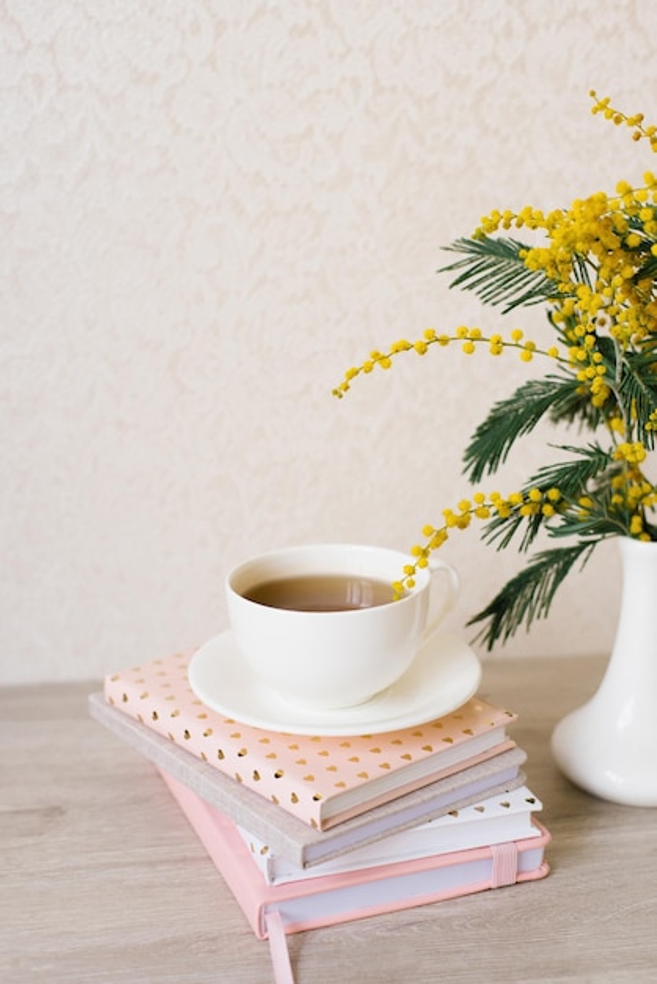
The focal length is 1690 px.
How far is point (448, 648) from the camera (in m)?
0.963
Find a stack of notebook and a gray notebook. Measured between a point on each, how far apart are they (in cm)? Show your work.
Stack of notebook: at (335, 805), depth ≈ 81.6 cm
Gray notebook: at (296, 829), depth ≈ 81.0 cm
Offset across the image ≈ 2.1 cm
Depth offset = 81.6 - 81.0 = 0.6 cm
Straight-line distance = √(offset across the image² + depth offset²) = √(2.1² + 0.6²) = 2.2 cm
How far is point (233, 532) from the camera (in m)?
1.167
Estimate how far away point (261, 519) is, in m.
1.168
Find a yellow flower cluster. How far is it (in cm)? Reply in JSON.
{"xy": [444, 338], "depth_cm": 84.5}
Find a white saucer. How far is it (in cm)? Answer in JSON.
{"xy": [381, 714], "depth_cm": 87.5}
